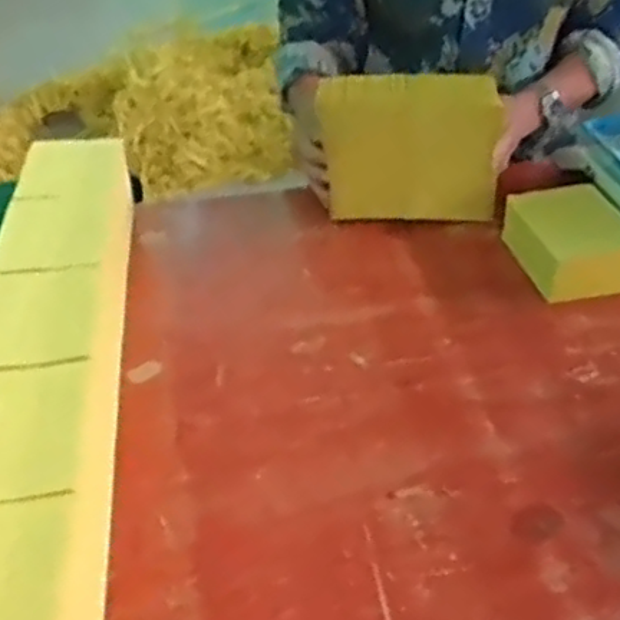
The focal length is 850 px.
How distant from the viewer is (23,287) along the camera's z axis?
86.1 centimetres

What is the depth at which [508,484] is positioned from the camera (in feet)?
2.537

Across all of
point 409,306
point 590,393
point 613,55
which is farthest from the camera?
point 613,55

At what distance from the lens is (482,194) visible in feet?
3.665

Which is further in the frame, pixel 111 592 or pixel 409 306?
pixel 409 306

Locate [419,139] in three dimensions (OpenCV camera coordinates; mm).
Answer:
(140, -215, 1089)

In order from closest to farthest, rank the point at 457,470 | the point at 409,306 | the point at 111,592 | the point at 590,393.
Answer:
the point at 111,592, the point at 457,470, the point at 590,393, the point at 409,306

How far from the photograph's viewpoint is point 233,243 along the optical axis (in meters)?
1.161

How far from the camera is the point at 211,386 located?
89.9 centimetres

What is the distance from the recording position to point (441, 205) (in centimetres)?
113.7

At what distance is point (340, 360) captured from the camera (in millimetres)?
933

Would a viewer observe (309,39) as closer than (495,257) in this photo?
No

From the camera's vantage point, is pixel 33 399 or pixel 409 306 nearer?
pixel 33 399

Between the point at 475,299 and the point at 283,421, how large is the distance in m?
0.307

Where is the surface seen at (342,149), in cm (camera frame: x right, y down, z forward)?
(4.2, -20.7, 112.0)

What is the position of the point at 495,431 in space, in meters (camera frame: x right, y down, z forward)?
(0.185, 0.121, 0.834)

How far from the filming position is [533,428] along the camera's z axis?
0.838m

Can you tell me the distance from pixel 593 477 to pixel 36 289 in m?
0.570

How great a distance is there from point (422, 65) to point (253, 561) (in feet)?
2.830

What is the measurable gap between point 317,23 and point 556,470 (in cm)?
82.9

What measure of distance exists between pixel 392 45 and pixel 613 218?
46.4cm

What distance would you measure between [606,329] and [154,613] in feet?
1.932

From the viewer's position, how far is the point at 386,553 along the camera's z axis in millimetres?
720
